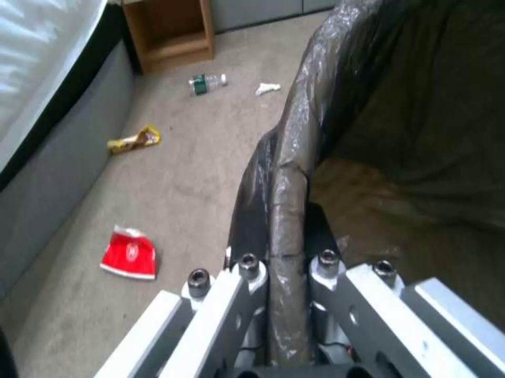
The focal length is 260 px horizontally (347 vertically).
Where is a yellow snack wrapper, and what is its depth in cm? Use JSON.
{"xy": [148, 137], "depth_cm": 101.0}
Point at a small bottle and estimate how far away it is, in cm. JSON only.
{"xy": [202, 84], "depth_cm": 117.3}
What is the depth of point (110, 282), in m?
0.667
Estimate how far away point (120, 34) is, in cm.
121.3
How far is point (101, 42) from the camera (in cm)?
103.7
